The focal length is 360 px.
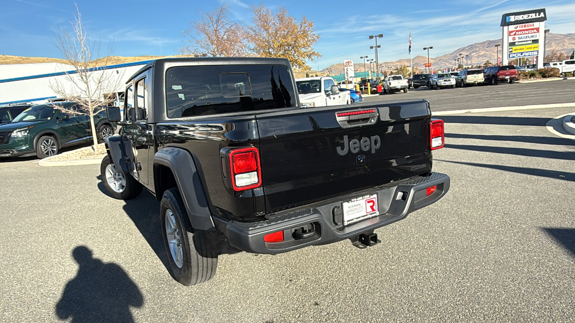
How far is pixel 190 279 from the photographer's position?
3100 millimetres

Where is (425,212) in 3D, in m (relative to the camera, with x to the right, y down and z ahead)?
(1.75, 0.64, 4.62)

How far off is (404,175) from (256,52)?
25.2m

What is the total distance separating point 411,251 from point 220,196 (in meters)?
2.10

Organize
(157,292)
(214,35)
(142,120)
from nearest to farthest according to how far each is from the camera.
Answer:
(157,292) → (142,120) → (214,35)

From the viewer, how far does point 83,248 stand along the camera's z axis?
430cm

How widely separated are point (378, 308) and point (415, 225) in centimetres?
174

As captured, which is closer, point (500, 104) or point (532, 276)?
point (532, 276)

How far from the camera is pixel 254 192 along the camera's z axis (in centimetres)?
246

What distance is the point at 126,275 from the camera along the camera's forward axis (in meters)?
3.55

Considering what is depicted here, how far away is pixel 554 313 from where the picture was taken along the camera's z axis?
250 centimetres

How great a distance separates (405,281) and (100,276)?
9.44 feet

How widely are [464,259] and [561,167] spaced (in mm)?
4115

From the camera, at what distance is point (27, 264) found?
3.95 metres

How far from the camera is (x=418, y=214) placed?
4552mm

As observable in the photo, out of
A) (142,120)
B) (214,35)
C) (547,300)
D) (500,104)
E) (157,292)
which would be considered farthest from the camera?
(214,35)

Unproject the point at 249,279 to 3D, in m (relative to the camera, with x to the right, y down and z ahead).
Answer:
(-0.35, 1.08, 3.35)

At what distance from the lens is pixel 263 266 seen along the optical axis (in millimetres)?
3570

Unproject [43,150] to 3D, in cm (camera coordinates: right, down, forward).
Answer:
(-765, -35, 1148)

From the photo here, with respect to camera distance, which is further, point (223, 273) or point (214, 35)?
point (214, 35)

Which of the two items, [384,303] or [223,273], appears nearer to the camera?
[384,303]

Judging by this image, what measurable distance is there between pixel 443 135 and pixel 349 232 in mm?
1500

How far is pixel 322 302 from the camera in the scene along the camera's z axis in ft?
9.50
